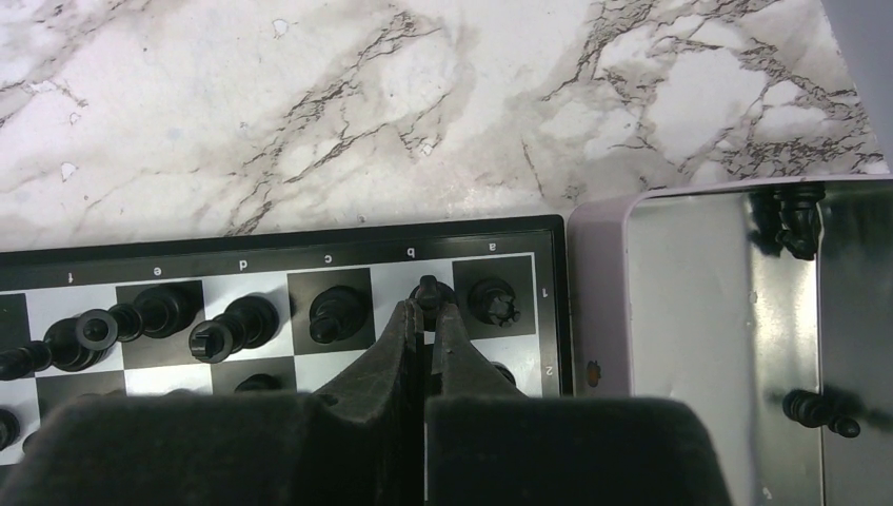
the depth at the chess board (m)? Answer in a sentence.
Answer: The camera is 0.166 m from the chess board.
